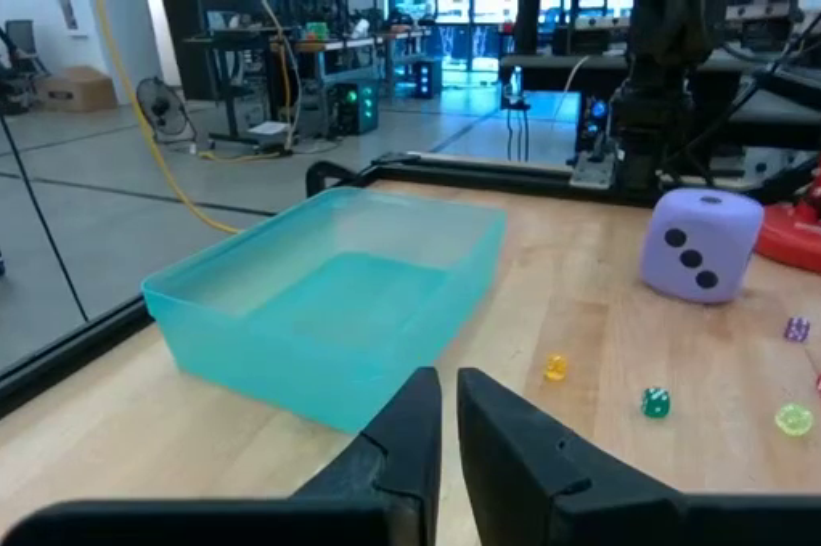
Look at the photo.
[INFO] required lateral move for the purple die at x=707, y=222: right
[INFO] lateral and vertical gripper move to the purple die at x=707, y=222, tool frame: right 9.2 inches / down 1.2 inches
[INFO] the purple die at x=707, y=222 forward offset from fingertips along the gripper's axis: 12.3 inches
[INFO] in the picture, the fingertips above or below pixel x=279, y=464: above
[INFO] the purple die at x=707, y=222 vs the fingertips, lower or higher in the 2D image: higher
